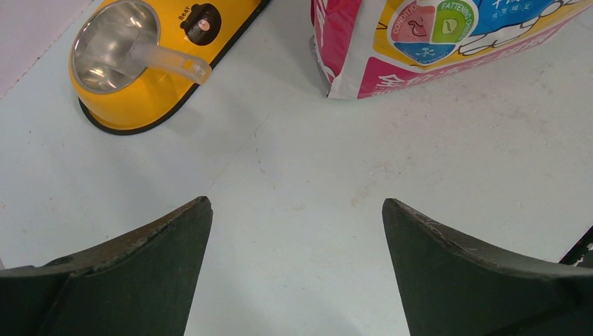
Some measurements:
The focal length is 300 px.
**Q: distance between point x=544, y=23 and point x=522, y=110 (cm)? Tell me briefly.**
Close to 10.5 cm.

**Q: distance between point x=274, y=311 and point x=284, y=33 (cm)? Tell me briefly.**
Close to 33.2 cm.

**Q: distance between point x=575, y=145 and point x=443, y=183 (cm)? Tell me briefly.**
Close to 12.2 cm.

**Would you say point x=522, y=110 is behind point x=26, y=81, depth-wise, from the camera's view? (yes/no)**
no

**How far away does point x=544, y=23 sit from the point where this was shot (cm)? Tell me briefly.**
21.5 cm.

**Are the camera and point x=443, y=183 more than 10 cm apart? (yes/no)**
yes

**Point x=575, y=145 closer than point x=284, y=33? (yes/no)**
yes

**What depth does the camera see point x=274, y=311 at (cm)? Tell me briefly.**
Approximately 31.0 cm.

